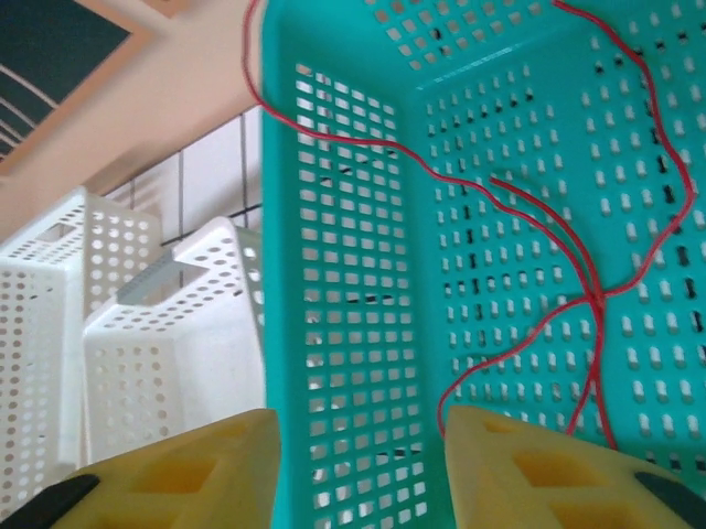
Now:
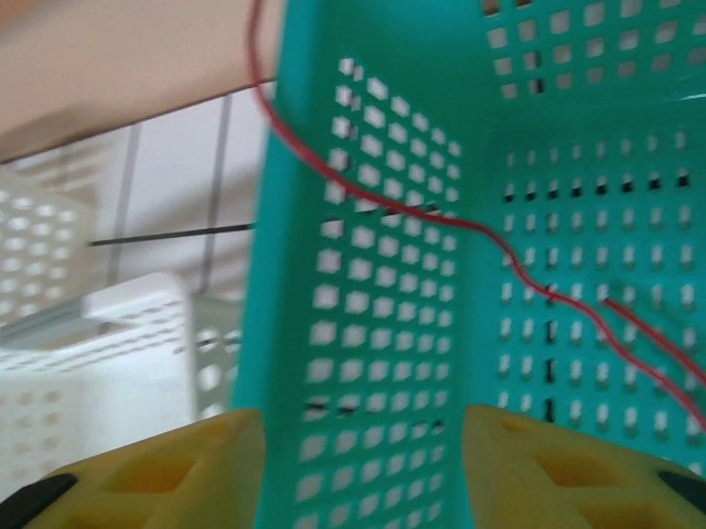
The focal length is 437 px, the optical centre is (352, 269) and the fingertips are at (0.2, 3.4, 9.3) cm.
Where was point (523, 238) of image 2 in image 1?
[443, 157]
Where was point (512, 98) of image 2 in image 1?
[419, 69]
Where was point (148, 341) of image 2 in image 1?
[216, 286]
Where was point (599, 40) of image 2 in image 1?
[453, 21]
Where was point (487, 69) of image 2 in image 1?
[395, 54]
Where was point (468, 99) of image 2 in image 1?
[388, 75]
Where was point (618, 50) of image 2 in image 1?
[467, 24]
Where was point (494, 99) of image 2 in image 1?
[407, 72]
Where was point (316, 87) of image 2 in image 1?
[282, 81]
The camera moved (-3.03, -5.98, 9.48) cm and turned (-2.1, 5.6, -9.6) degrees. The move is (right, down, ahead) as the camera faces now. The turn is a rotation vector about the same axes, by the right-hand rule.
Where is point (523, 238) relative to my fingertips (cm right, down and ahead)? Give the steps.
In image 1: (443, 157)
Lens distortion: small
Corrected for the turn = (443, 157) rotated by (2.1, -5.6, 9.6) degrees = (418, 155)
Shift in x = 418 − 523 = -105 px
Pixels from centre = 418 − 352 = 66 px
Depth = (focal length × move right − pixels from centre × move ahead) / shift = (437 × (-3.03) − 66 × 9.48) / (-105) = (-1324.11 − 625.68) / (-105) = -1949.79 / (-105) = 18.6 cm
Right of the camera = (x − centre x) × depth / focal length = (523 − 352) × 18.6 / 437 = 7.3 cm
Down from the camera = (y − centre y) × depth / focal length = (238 − 269) × 18.6 / 437 = -1.3 cm
Offset = (right, down, depth) − fingertips = (7.3, -1.3, 18.6) − (0.2, 3.4, 9.3) = (7.1, -4.7, 9.3) cm
Between the fingers? no
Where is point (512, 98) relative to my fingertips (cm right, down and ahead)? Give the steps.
In image 1: (419, 69)
Lens distortion: small
Corrected for the turn = (419, 69) rotated by (2.1, -5.6, 9.6) degrees = (410, 63)
Shift in x = 410 − 512 = -102 px
Pixels from centre = 410 − 352 = 58 px
Depth = (focal length × move right − pixels from centre × move ahead) / shift = (437 × (-3.03) − 58 × 9.48) / (-102) = (-1324.11 − 549.84) / (-102) = -1873.95 / (-102) = 18.4 cm
Right of the camera = (x − centre x) × depth / focal length = (512 − 352) × 18.4 / 437 = 6.7 cm
Down from the camera = (y − centre y) × depth / focal length = (98 − 269) × 18.4 / 437 = -7.2 cm
Offset = (right, down, depth) − fingertips = (6.7, -7.2, 18.4) − (0.2, 3.4, 9.3) = (6.5, -10.6, 9.1) cm
Between the fingers? no
